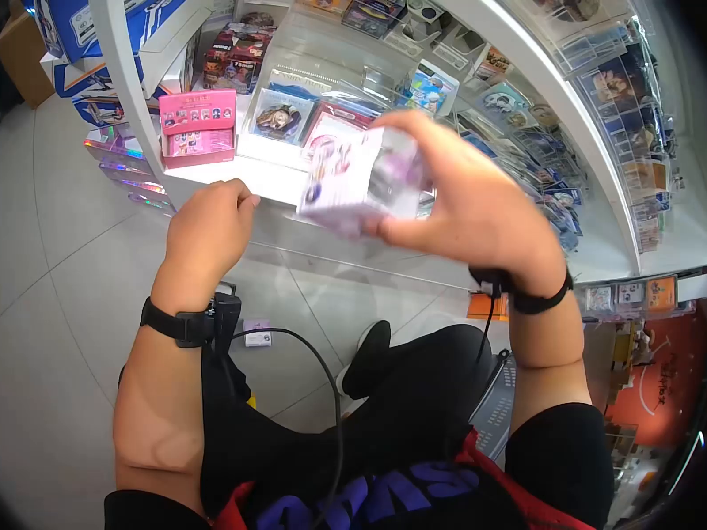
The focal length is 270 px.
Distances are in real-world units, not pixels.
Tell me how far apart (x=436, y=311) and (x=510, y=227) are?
1.008 m

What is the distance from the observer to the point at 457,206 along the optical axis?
17.8cm

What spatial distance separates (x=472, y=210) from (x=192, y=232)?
247 millimetres

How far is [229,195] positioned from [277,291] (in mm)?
606

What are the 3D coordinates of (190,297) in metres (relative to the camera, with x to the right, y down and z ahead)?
(-0.151, 0.032, 0.218)

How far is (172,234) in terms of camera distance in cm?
23.8

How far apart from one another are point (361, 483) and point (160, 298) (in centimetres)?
28.7

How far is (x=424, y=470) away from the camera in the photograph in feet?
0.823

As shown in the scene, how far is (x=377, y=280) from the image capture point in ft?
3.286

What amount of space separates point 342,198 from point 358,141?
0.058 m

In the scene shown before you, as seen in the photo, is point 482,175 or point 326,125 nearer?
point 482,175

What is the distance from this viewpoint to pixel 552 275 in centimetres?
18.5

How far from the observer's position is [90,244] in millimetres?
561

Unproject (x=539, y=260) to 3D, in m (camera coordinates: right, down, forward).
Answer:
(0.148, -0.002, 0.179)

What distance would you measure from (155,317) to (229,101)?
0.941 feet

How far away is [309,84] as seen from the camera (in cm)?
34.8

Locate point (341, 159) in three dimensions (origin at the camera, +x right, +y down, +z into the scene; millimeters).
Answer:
(-10, -90, 219)

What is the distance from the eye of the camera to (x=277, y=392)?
763 mm

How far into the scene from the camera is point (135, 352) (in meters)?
0.194

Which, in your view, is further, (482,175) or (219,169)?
(219,169)
